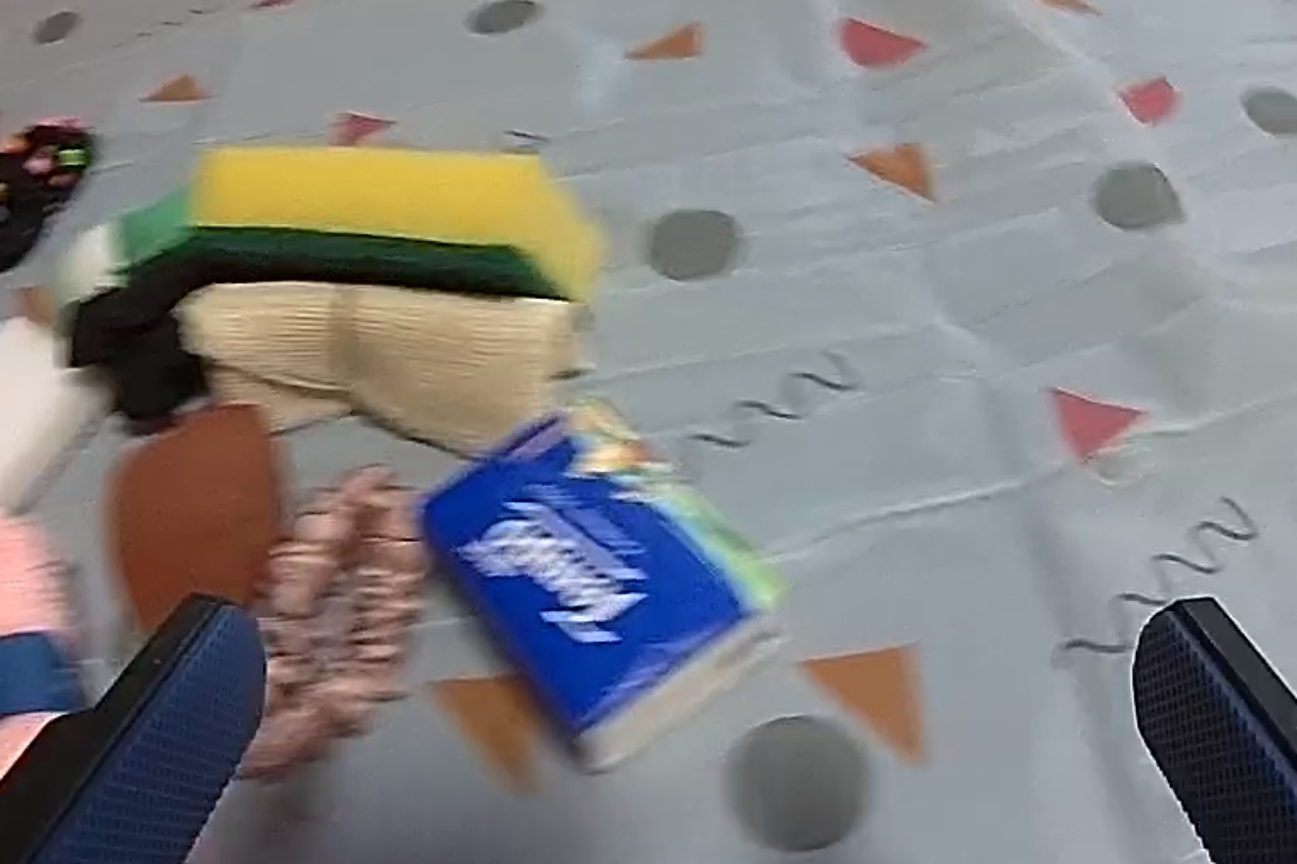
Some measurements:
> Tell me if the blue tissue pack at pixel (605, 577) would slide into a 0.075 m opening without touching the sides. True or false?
true
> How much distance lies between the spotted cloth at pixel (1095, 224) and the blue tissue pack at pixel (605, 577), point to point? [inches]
7.3 in
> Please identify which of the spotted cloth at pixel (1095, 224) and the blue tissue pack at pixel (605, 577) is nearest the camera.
the blue tissue pack
